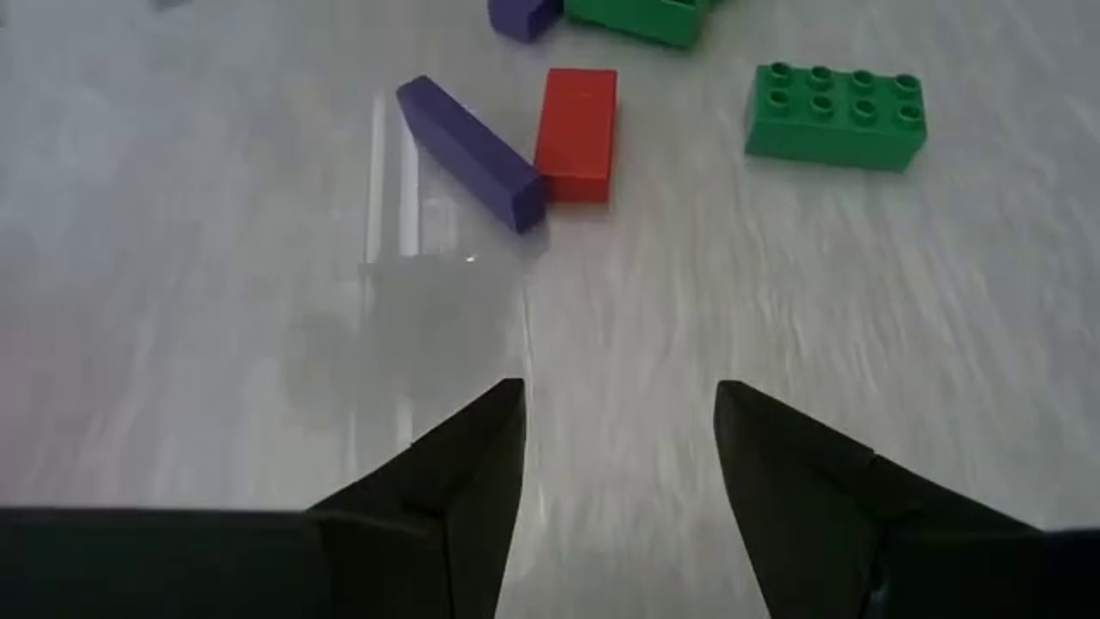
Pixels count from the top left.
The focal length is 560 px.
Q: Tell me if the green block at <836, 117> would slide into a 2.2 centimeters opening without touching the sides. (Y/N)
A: N
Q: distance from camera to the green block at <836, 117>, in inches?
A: 8.4 inches
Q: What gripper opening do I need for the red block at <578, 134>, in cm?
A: 3.0 centimeters
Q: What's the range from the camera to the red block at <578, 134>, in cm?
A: 22.4 centimeters
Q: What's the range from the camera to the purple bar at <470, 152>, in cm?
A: 21.3 centimeters
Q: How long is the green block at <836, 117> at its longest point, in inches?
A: 2.5 inches
